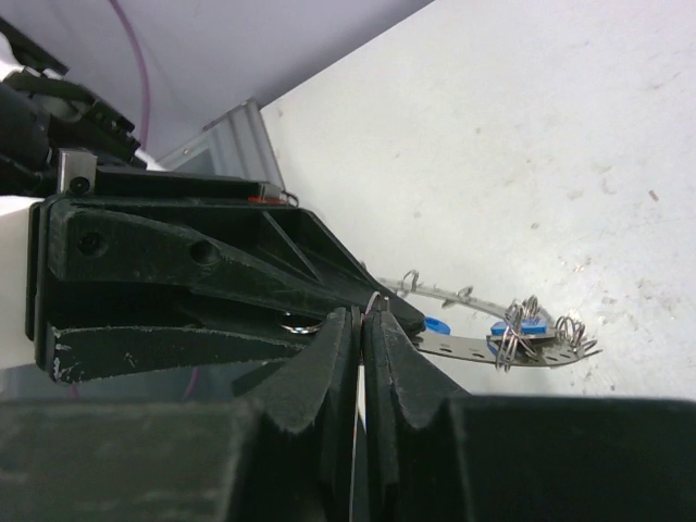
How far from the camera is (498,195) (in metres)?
0.493

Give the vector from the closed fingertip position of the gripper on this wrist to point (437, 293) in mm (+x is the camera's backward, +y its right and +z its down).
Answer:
(-334, 89, 15)

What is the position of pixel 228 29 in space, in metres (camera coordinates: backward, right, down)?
(-0.603, -0.150, -0.294)

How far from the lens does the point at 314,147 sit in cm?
62.7

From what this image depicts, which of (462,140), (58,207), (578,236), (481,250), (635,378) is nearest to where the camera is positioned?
(58,207)

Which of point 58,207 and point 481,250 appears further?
point 481,250

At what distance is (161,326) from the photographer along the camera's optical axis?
0.162 m

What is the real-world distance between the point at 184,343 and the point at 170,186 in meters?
0.061

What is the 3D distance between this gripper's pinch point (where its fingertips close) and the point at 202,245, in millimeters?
58

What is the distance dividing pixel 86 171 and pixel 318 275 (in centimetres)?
8.5

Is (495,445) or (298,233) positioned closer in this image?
(495,445)

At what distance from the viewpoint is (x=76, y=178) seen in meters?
0.156

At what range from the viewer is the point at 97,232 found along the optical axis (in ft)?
0.474

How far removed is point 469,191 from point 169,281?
0.409 meters

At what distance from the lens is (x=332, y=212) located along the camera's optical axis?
57.6 cm

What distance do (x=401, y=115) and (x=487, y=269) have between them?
232mm

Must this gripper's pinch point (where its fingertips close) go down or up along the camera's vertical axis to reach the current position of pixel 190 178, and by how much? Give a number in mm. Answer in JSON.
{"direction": "up", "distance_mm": 50}

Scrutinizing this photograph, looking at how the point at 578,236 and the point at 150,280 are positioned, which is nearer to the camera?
the point at 150,280

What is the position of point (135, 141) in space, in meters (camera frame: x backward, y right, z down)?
(-0.281, -0.124, -0.070)

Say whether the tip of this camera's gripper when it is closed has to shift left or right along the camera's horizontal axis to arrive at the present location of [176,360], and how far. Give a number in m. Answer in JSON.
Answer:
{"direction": "left", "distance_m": 0.064}

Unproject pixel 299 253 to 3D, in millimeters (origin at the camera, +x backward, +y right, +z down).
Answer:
(-186, -19, -3)

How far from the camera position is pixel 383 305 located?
0.559 feet

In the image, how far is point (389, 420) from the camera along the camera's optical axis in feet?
0.262

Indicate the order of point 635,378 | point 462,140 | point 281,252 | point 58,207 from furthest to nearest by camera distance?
point 462,140 → point 635,378 → point 281,252 → point 58,207

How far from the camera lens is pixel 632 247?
420 mm

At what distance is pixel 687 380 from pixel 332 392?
40.4 centimetres

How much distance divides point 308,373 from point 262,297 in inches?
3.04
